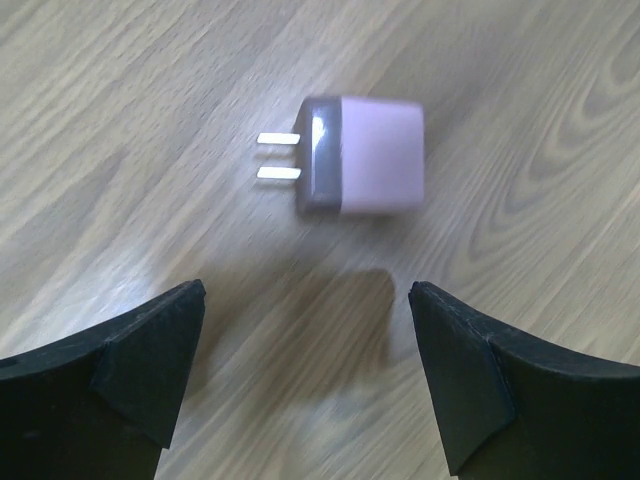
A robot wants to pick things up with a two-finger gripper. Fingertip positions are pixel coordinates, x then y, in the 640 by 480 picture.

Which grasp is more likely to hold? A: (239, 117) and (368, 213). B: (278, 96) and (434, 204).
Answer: B

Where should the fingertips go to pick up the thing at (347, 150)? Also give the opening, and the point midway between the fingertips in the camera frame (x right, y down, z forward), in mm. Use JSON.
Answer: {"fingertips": [[270, 164], [429, 167]], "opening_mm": 65, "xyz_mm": [12, -32, 157]}

